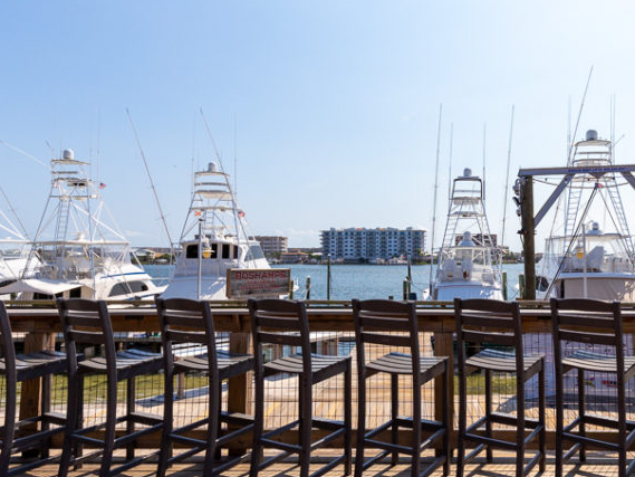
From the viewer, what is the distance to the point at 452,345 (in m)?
3.48

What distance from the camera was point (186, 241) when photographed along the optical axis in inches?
864

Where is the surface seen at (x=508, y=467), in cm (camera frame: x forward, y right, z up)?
(332, 123, -147)

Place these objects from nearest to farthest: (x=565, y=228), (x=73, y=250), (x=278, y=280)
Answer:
(x=278, y=280), (x=565, y=228), (x=73, y=250)

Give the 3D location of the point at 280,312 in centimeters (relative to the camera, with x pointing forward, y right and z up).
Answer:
(319, -19, -42)

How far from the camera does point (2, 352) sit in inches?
158

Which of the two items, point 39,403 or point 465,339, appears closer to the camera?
point 465,339

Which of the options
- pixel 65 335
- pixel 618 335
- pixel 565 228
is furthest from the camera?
pixel 565 228

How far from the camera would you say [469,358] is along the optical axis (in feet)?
10.7

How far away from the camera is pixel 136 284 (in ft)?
83.4

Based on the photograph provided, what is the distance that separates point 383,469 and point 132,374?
1650 mm

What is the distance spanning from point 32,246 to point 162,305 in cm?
2404

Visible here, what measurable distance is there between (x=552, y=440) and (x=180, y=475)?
7.92 ft

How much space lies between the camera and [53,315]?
157 inches

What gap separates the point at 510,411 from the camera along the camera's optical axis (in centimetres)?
494

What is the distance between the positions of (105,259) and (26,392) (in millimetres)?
22564

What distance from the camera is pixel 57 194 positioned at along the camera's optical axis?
80.0ft

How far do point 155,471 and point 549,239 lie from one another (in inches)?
659

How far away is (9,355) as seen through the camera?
11.4 ft

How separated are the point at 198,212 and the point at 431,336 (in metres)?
19.0

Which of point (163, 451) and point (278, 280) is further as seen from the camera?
point (278, 280)

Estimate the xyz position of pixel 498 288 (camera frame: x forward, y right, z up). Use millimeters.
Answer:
(17658, 6233, -1737)

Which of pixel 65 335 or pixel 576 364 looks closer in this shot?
pixel 576 364
